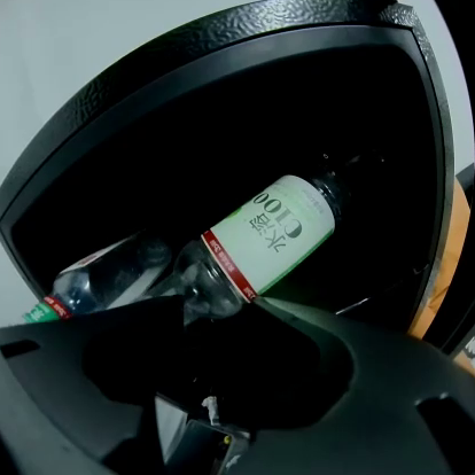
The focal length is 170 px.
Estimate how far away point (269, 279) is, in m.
0.103
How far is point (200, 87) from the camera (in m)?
0.061
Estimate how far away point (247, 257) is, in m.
0.107
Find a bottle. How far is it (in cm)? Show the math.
Position in the image: (238, 258)
Edges: (227, 217), (276, 282)
Span in the image = sqrt((276 - 227)**2 + (282 - 217)**2) = 81 px
Real span ~ 5.4 cm
Distance = focal length * real span / span in the image = 170 * 5.4 / 81 = 11.3 cm
